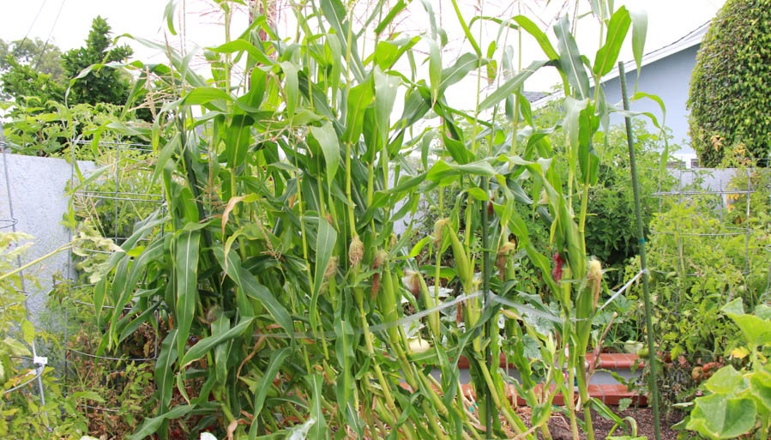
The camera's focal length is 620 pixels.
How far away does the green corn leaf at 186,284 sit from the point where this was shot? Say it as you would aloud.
Two hundred nineteen centimetres
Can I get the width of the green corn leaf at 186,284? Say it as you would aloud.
Seven centimetres
